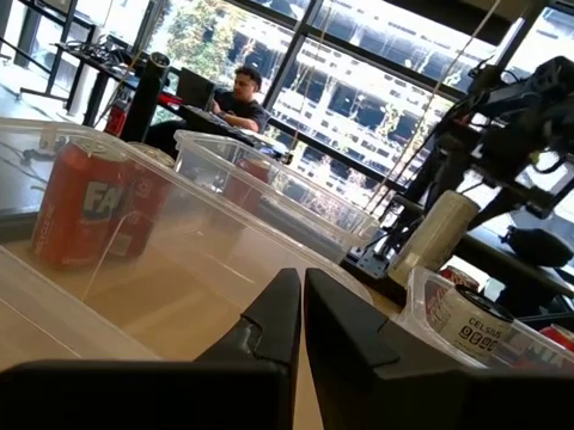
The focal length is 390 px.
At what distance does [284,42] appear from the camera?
358.0 centimetres

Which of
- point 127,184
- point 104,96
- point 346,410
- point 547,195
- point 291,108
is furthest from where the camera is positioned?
point 291,108

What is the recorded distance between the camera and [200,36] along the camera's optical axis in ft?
12.308

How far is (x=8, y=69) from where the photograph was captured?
3631 mm

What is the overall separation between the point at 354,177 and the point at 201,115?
1765 millimetres

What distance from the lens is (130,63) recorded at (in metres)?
2.548

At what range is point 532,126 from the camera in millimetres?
562

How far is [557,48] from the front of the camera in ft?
10.556

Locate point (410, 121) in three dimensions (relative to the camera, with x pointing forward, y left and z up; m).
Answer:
(3.403, -1.046, 0.801)

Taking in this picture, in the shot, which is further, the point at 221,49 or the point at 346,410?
the point at 221,49

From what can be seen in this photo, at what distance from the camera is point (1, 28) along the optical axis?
12.308 ft

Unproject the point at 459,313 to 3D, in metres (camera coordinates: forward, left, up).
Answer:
(0.338, -0.145, -0.084)

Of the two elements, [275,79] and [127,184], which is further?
[275,79]

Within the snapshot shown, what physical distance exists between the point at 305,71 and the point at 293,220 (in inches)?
134.86

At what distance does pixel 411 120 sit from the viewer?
3.403m

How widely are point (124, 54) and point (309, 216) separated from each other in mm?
2744

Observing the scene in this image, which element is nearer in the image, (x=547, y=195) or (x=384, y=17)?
(x=547, y=195)

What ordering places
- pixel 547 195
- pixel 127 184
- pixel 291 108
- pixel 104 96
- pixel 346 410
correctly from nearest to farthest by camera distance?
1. pixel 346 410
2. pixel 127 184
3. pixel 547 195
4. pixel 104 96
5. pixel 291 108

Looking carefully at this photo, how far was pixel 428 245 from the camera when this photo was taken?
601 mm

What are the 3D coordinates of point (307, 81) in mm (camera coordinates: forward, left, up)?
(3557, -181, 1212)

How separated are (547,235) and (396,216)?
417 mm

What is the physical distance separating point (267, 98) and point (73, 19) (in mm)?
2067

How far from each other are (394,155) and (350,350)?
3.530m
